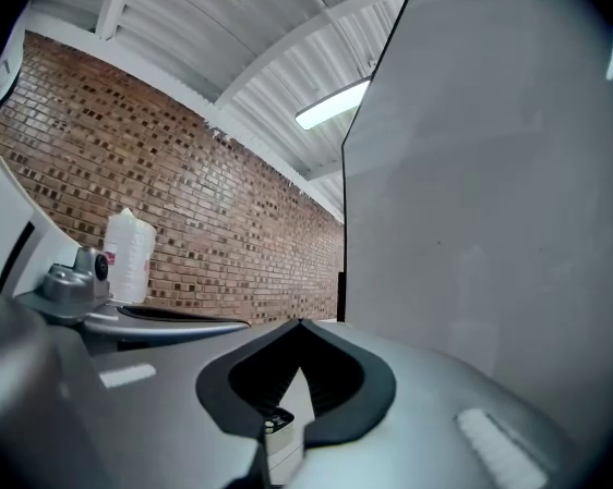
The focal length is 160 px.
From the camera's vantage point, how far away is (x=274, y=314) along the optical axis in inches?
70.28

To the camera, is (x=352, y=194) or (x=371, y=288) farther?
(x=352, y=194)

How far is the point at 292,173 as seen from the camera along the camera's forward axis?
232.8cm

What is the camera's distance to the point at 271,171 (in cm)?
195.0

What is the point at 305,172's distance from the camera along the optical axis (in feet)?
9.143

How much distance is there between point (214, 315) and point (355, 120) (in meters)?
1.611

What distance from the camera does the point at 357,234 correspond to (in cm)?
49.4

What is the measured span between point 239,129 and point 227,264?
1498 millimetres

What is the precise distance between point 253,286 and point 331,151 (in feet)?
7.184

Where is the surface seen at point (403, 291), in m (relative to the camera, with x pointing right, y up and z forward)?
(0.174, -0.085, 0.267)

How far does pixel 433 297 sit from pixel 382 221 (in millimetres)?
208

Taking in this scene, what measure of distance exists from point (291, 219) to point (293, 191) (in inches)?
17.59

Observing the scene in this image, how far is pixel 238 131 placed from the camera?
154.7 centimetres

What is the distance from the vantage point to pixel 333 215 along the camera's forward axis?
3.388 m

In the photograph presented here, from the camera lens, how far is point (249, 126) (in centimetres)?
183.2

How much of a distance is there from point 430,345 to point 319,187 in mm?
3366

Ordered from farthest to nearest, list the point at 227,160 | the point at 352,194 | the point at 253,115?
the point at 253,115
the point at 227,160
the point at 352,194

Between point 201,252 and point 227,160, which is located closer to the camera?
point 201,252

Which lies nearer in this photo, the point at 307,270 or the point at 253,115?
the point at 253,115

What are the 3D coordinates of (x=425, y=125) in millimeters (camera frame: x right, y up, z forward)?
(205, 202, 206)

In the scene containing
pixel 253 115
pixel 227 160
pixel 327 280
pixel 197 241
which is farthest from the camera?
pixel 327 280

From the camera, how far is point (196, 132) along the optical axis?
115.4 centimetres

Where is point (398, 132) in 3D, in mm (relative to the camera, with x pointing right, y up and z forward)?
(200, 243, 287)
